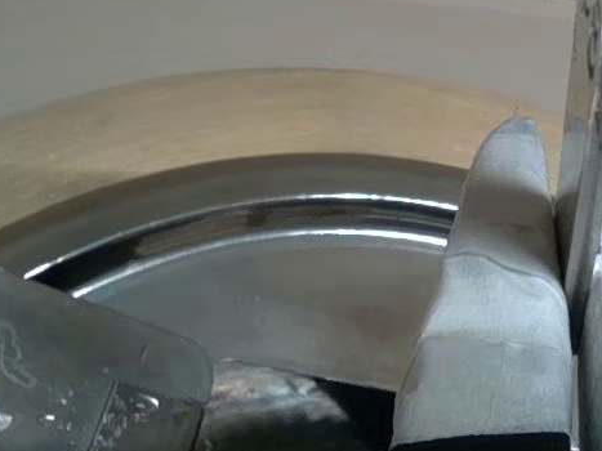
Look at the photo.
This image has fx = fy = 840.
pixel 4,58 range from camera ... 23.5 cm
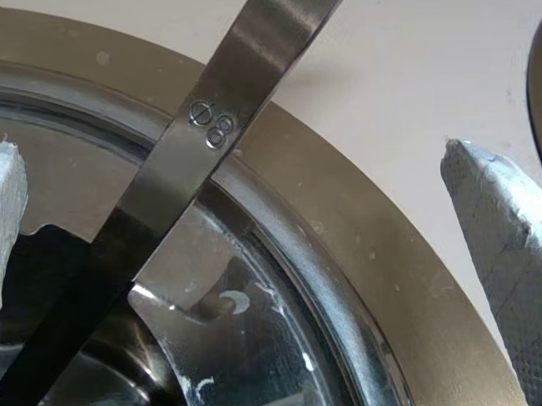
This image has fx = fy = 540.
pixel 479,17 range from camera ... 25.3 cm
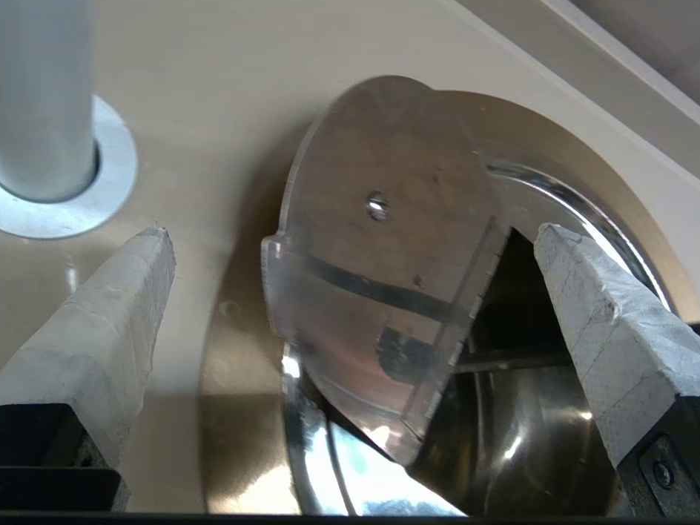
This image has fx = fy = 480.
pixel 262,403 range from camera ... 17.0 cm
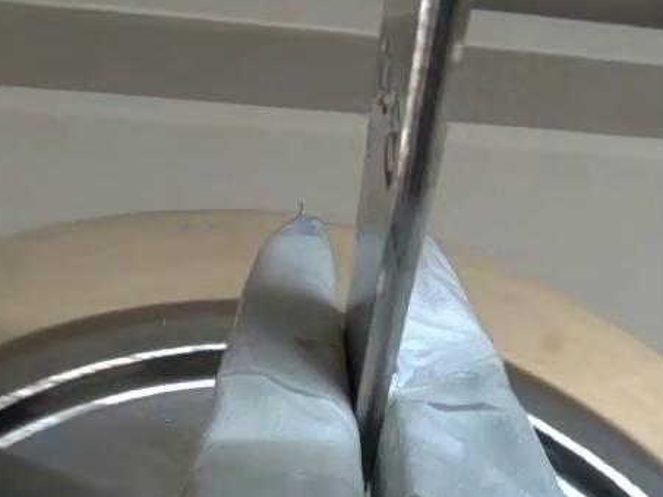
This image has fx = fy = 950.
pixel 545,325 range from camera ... 24.7 cm
